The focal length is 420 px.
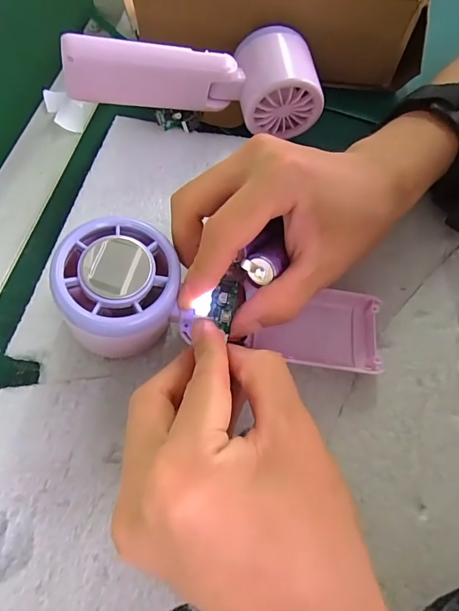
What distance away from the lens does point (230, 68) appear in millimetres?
257

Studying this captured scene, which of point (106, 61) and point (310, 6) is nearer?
point (106, 61)

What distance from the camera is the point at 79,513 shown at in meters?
0.202

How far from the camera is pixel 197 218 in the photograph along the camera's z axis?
19.6 centimetres

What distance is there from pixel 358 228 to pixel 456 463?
12.4 centimetres

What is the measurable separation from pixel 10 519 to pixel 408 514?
0.586 feet

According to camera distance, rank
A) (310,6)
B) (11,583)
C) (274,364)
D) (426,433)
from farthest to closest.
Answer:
(310,6), (426,433), (11,583), (274,364)

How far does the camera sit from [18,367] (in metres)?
0.234

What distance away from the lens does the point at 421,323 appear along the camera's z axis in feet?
0.786

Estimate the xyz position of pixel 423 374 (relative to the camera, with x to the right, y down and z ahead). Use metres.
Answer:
(0.105, 0.036, 0.230)

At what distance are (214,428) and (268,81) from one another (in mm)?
217

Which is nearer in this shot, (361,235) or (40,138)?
(361,235)

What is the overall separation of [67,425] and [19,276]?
0.322 ft

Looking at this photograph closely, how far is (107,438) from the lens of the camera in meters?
0.215

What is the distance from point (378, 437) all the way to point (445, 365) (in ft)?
0.182

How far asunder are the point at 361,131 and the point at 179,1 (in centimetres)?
16.1

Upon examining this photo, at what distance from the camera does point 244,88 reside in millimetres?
270

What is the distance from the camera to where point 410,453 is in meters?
0.214

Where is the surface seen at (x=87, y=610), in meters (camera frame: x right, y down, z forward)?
(-0.058, 0.123, 0.189)

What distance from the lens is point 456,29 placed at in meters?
0.496

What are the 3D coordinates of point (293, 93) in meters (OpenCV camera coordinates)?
(0.042, -0.140, 0.264)

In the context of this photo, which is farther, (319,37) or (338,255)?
(319,37)

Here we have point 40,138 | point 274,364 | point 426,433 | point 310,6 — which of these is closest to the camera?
point 274,364
